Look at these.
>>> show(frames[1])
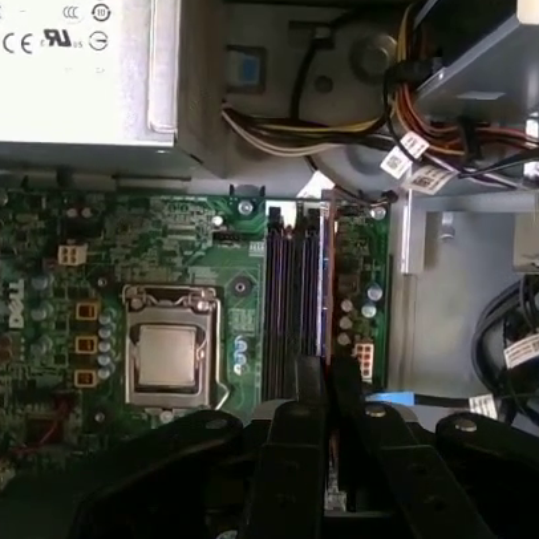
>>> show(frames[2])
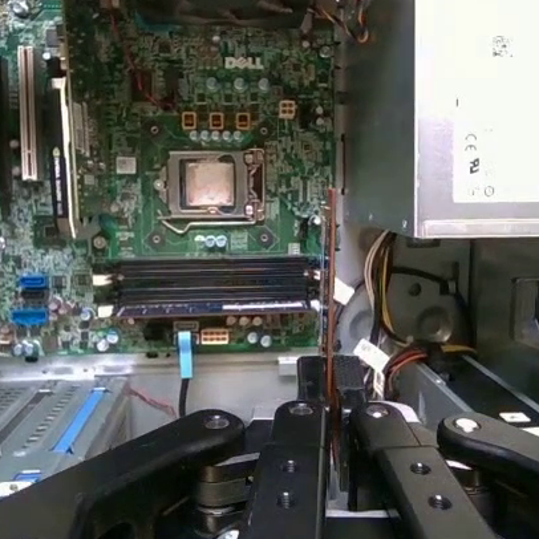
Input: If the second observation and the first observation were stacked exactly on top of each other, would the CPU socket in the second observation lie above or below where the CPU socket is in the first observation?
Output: Above
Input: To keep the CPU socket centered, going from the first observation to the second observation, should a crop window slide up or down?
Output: Up
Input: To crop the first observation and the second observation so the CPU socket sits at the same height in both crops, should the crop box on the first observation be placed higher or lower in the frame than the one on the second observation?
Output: Lower
